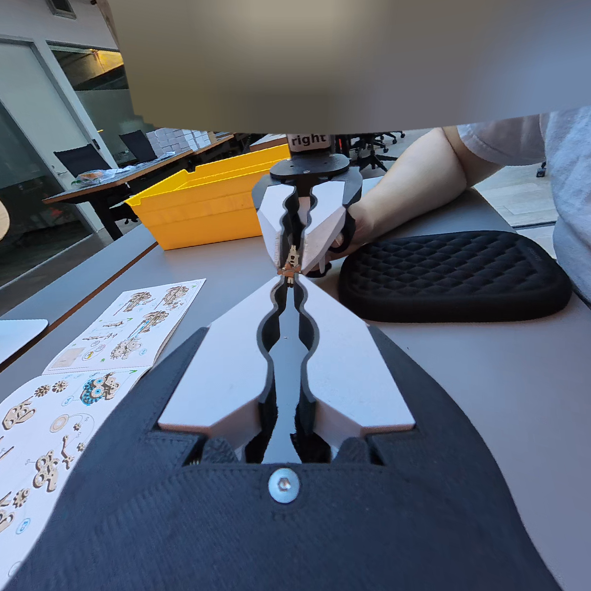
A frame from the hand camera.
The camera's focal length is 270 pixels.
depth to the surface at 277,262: 6.4 in
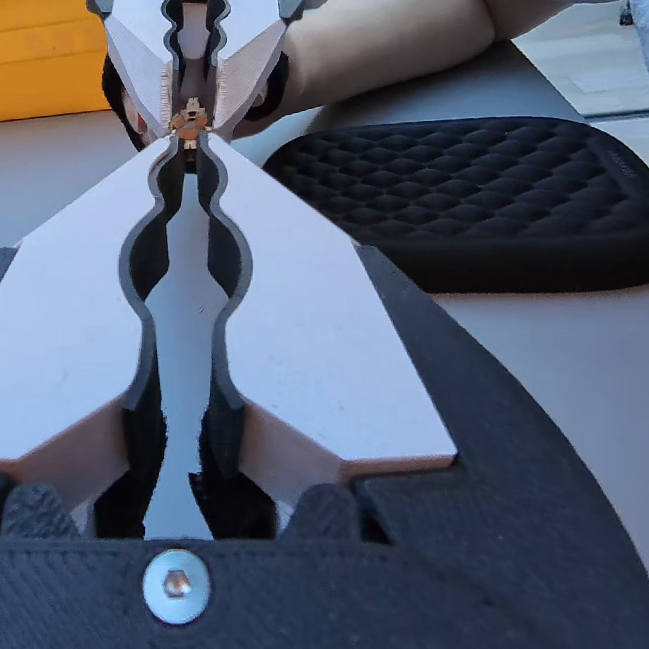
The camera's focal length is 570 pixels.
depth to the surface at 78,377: 2.8 in
